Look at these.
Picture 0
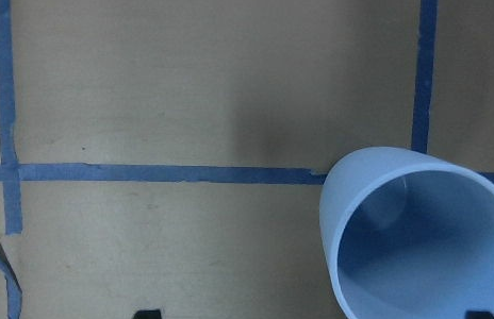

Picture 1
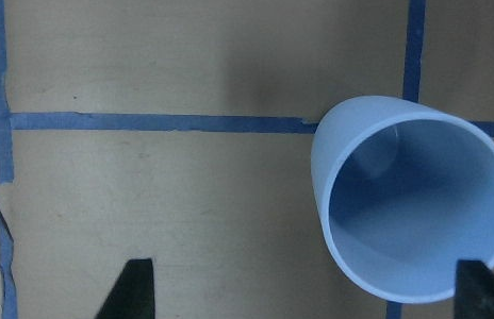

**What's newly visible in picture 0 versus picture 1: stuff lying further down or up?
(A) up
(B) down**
(A) up

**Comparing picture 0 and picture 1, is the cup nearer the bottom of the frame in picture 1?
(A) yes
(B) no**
(B) no

